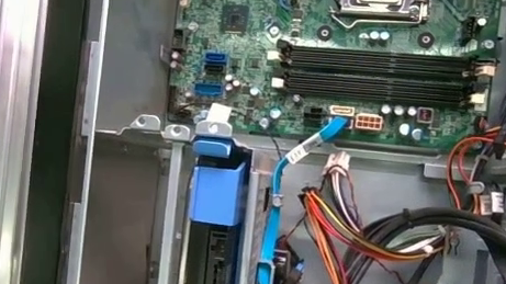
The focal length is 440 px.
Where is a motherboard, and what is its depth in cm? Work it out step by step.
Location: (360, 15)
Opposite edges: (178, 7), (499, 32)
Size in the image = sqrt((499 - 178)^2 + (32 - 7)^2) = 322 px
True size: about 24.7 cm
Distance from the camera = focal length * true size / size in the image = 440 * 24.7 / 322 = 33.8 cm
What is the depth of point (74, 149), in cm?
20.3
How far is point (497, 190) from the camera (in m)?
0.28
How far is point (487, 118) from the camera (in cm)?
31.3
